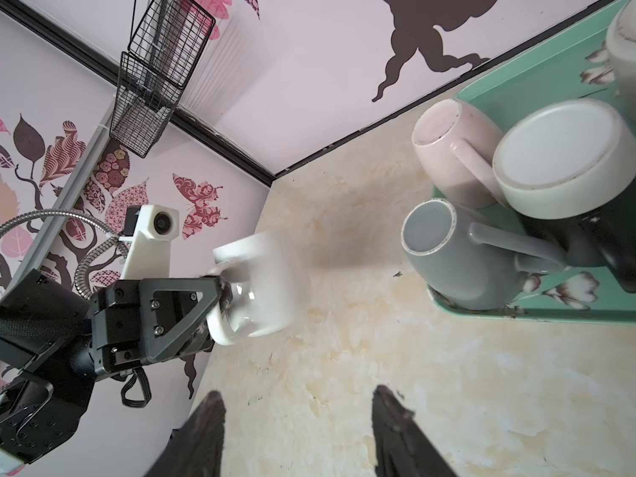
Query: Does the right half of the photo contain less or more of the black ceramic mug at (582, 185) than the left half?
Result: More
Query: If the image were rotated 180 degrees, which side would the black ceramic mug at (582, 185) be on, left or right?
Result: Left
